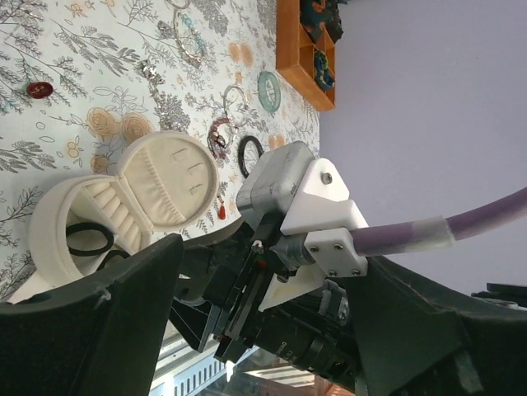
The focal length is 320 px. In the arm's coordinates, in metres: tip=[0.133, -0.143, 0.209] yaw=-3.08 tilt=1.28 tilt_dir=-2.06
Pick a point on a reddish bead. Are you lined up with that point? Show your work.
Reddish bead: at (41, 90)
Spot straight below the gripper: (59, 236)
Offset right in the picture ≈ -0.002 m
Offset up in the picture ≈ 0.114 m
Picture right, in the arm's axes = (cos(yaw), sin(yaw)) = (cos(-3.08), sin(-3.08)) = (-0.998, -0.062)
Picture up, in the arm's axes = (-sin(yaw), cos(yaw)) = (0.062, -0.998)
Move = offset right * picture right + offset up * picture up = -0.002 * (-0.998, -0.062) + 0.114 * (0.062, -0.998) = (0.009, -0.114) m
Target = tip + move = (0.133, -0.143) + (0.009, -0.114) = (0.142, -0.257) m
Distance to move = sqrt(0.009^2 + (-0.114)^2) = 0.114 m
Lined up (within 0.02 m)? 0.114 >= 0.02, so no
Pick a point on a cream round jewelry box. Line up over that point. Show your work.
Cream round jewelry box: at (163, 187)
Spot straight below the gripper: (59, 236)
Offset right in the picture ≈ 0.099 m
Offset up in the picture ≈ 0.046 m
Picture right, in the arm's axes = (cos(yaw), sin(yaw)) = (cos(-3.08), sin(-3.08)) = (-0.998, -0.062)
Picture up, in the arm's axes = (-sin(yaw), cos(yaw)) = (0.062, -0.998)
Move = offset right * picture right + offset up * picture up = 0.099 * (-0.998, -0.062) + 0.046 * (0.062, -0.998) = (-0.096, -0.052) m
Target = tip + move = (0.133, -0.143) + (-0.096, -0.052) = (0.037, -0.195) m
Distance to move = sqrt((-0.096)^2 + (-0.052)^2) = 0.109 m
Lined up to begin with (within 0.02 m)? 0.109 >= 0.02, so no
